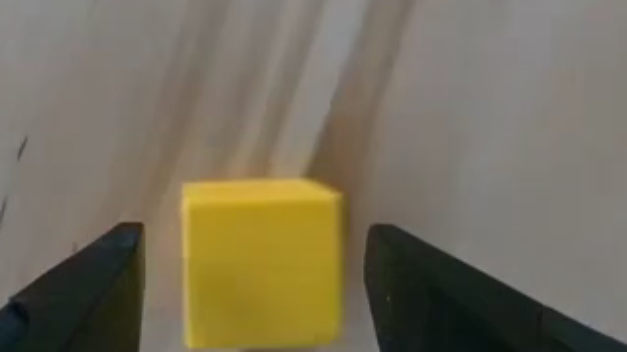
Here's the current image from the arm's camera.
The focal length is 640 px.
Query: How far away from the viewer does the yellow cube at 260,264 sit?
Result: 0.125 meters
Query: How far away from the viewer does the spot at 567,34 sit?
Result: 0.167 meters
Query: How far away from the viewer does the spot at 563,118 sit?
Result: 0.168 meters
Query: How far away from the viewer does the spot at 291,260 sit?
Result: 0.127 meters
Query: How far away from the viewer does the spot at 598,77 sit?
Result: 0.169 meters
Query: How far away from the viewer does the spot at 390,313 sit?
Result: 0.101 meters
